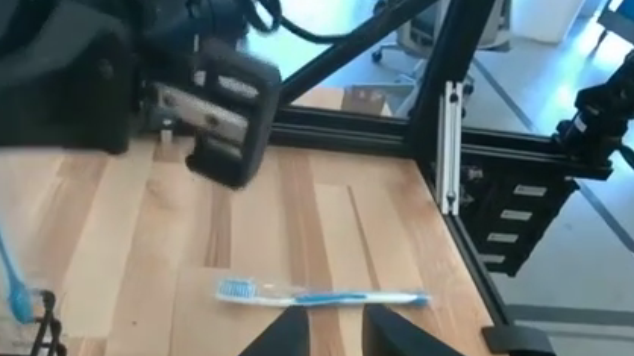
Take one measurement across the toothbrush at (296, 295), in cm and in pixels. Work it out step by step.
True span ≈ 18.0 cm
Edges: (217, 290), (423, 304)
Span in the image = sqrt((423 - 217)^2 + (304 - 290)^2) = 206 px
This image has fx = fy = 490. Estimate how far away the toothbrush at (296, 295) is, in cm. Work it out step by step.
Distance from the camera = focal length * true span / span in the image = 490 * 18.0 / 206 = 42.8 cm
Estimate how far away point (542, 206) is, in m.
0.682
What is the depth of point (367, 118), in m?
0.646
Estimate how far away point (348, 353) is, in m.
0.381
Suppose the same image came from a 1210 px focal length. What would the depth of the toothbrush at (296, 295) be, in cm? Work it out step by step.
Distance from the camera = focal length * true span / span in the image = 1210 * 18.0 / 206 = 105.7 cm
